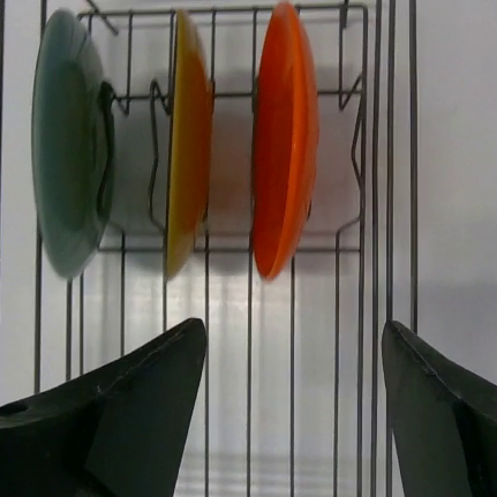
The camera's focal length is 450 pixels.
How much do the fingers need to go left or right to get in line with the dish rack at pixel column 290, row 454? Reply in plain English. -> With respect to the gripper tips, the lateral displacement of the dish rack at pixel column 290, row 454 is 0.8 cm to the left.
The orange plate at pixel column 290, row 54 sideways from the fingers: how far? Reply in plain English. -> The left/right gap between the gripper fingers and the orange plate at pixel column 290, row 54 measures 0.4 cm to the left.
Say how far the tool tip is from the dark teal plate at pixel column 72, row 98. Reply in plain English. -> The separation between the fingertips and the dark teal plate at pixel column 72, row 98 measures 16.9 cm.
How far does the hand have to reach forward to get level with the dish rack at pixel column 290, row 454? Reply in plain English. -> The forward offset of the dish rack at pixel column 290, row 454 from the gripper's fingertips along the approach axis is 2.8 cm.
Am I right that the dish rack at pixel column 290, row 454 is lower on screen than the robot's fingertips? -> Yes.
